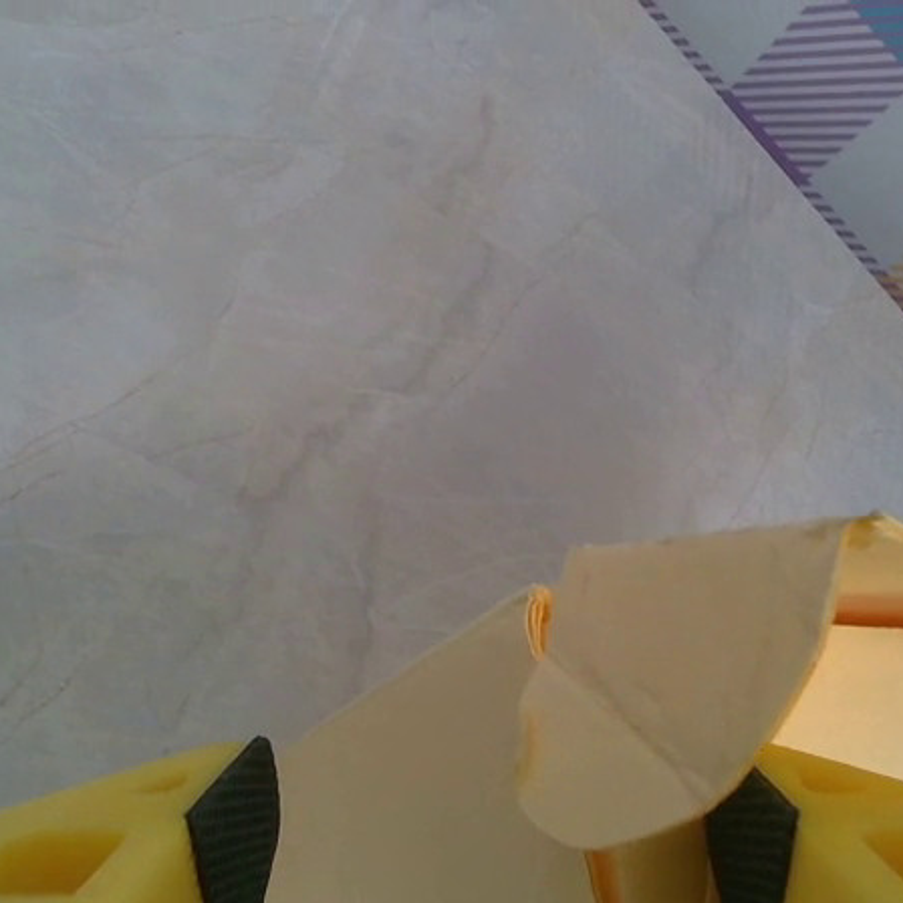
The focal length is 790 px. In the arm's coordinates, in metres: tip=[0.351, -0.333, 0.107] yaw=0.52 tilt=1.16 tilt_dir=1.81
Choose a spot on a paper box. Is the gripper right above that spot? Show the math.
Paper box: at (498, 811)
Where the gripper would land: (491, 785)
Gap right in the picture ≈ 0.010 m
Gap up in the picture ≈ 0.001 m
Picture right, in the arm's axes = (cos(yaw), sin(yaw)) = (cos(0.52), sin(0.52)) = (0.868, 0.497)
Picture up, in the arm's axes = (-sin(yaw), cos(yaw)) = (-0.497, 0.868)
Move = gap right × picture right + gap up × picture up = 0.010 × (0.868, 0.497) + 0.001 × (-0.497, 0.868) = (0.008, 0.006) m
Target = tip + move = (0.351, -0.333) + (0.008, 0.006) = (0.359, -0.327) m
Distance to move = √(0.008² + 0.006²) = 0.010 m
Lined up (within 0.02 m)? 0.010 < 0.02, so yes
